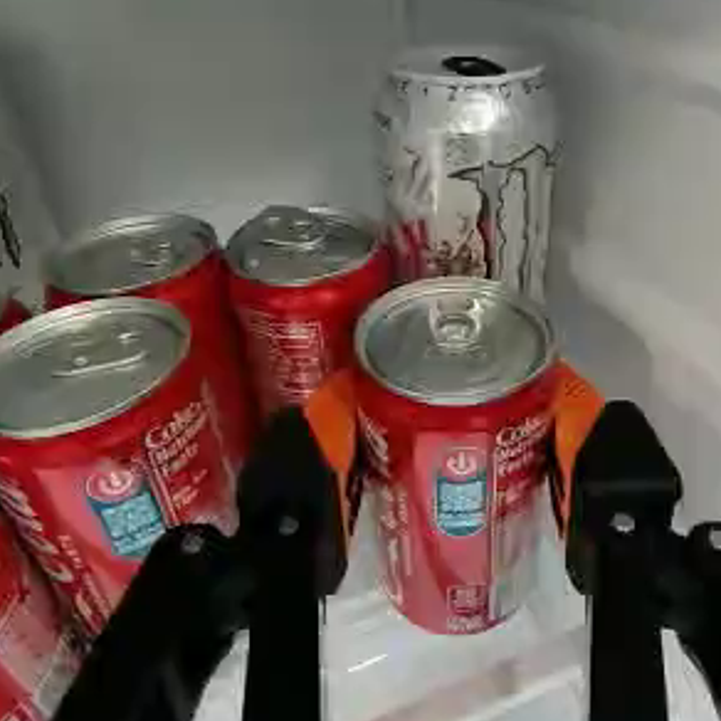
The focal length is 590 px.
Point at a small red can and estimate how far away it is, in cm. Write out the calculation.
Position in the image: (309, 265)
Opposite edges: (241, 318), (387, 282)
Size in pixels = sqrt((387 - 241)^2 + (318 - 282)^2) = 150 px
Physical size ≈ 4.8 cm
Distance from the camera = focal length * physical size / size in pixels = 590 * 4.8 / 150 = 18.9 cm
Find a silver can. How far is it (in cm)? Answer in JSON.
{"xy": [467, 122], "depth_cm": 18.4}
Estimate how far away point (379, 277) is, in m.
0.198
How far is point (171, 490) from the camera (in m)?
0.154
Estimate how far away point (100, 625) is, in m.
0.162
